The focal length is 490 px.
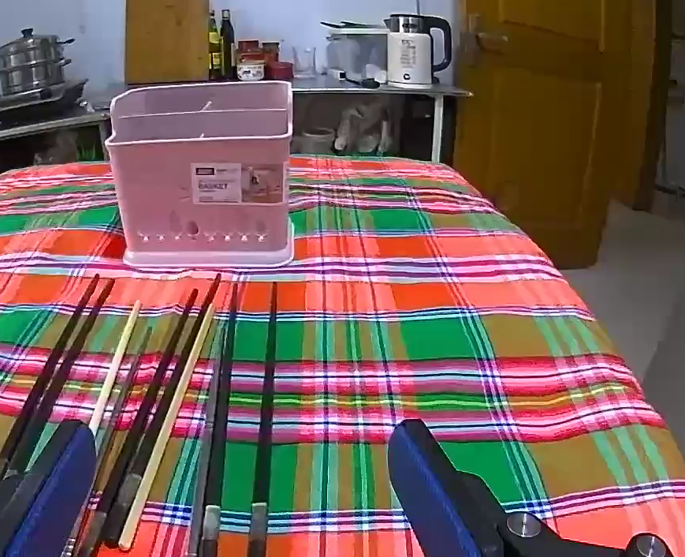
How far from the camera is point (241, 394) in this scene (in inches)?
10.39

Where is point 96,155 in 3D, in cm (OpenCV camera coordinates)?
(-74.7, -39.7, 133.6)

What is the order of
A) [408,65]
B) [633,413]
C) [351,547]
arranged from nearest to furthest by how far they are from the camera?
[351,547], [633,413], [408,65]

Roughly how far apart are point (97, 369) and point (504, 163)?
1.728 metres

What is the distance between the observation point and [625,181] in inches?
111.61

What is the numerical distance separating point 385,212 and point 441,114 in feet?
3.836

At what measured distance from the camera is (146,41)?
5.059 ft

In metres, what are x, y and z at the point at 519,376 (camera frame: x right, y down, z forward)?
(0.113, 0.059, 0.286)

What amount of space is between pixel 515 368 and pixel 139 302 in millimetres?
266

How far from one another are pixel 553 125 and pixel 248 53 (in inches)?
46.85

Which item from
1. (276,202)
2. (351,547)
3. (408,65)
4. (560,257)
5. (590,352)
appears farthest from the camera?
(560,257)

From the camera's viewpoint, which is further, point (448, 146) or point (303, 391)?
point (448, 146)

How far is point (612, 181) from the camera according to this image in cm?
191.3

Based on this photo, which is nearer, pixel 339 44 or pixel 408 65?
pixel 408 65

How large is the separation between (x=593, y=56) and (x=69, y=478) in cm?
209.1

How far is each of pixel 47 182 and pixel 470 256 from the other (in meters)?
0.594

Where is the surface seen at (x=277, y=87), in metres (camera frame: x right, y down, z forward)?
(-0.053, -0.173, 0.414)

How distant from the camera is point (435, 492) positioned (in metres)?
0.089

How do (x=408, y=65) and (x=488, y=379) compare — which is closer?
(x=488, y=379)

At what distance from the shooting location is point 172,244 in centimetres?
38.9

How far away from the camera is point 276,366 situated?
287 millimetres

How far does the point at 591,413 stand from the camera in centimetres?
25.8

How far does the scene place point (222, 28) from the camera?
1.593m
